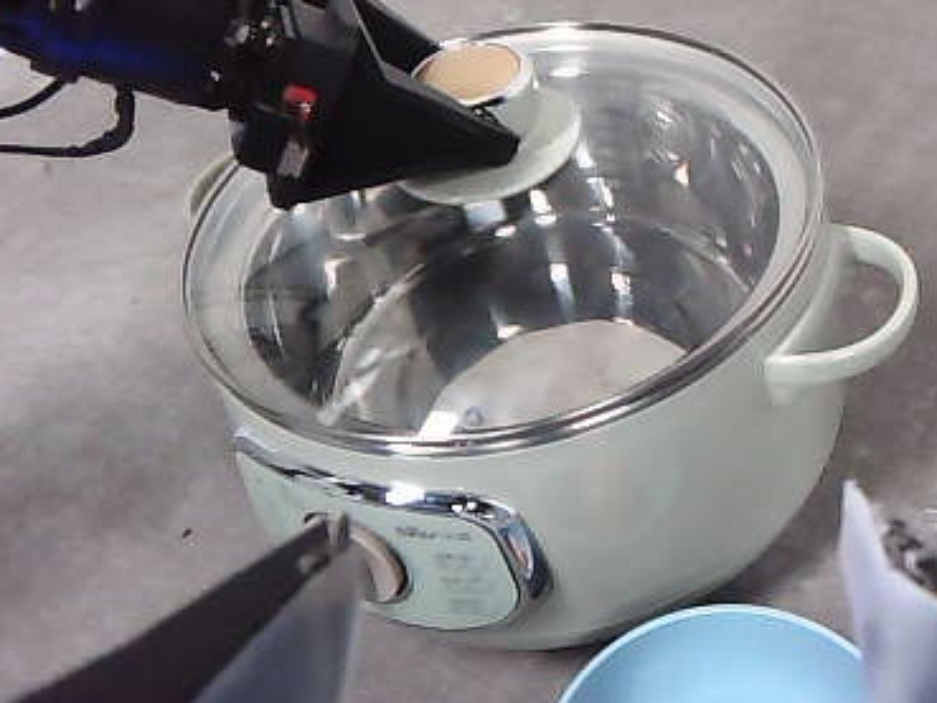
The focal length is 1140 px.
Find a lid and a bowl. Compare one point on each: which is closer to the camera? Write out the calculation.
Lid: at (382, 318), depth ≈ 51.0 cm
Bowl: at (745, 681), depth ≈ 39.4 cm
Comparison: 39.4 < 51.0
Closer: bowl
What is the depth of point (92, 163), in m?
0.75
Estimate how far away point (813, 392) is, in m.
0.41
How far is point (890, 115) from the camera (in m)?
0.66
